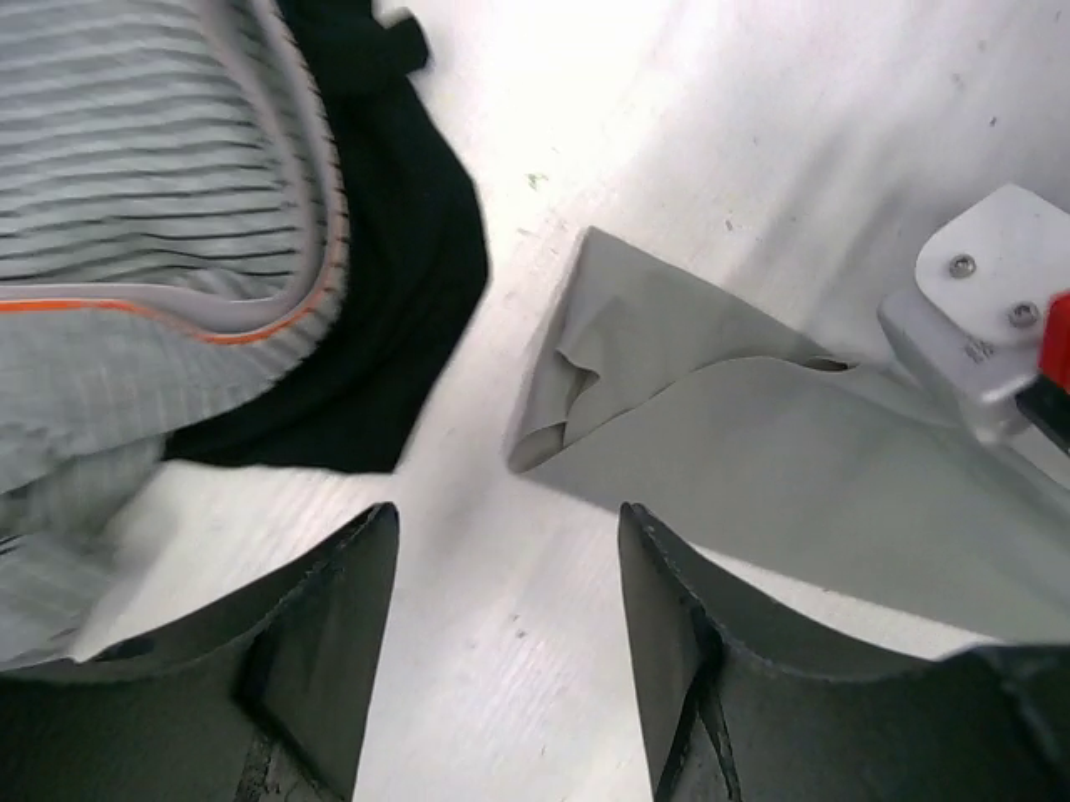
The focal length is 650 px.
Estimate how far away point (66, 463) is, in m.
0.193
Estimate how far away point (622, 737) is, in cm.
23.8
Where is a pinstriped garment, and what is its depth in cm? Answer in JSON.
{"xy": [173, 204], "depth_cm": 18.8}
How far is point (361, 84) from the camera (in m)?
0.193
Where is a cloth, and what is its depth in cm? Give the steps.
Pixel: (674, 400)
Opposite edges: (775, 570), (855, 368)
Apparent size = √((855 − 775)² + (570 − 368)²) = 217 px
Actual size ≈ 8.0 cm
Distance = focal length × actual size / apparent size = 650 × 8.0 / 217 = 24.0 cm
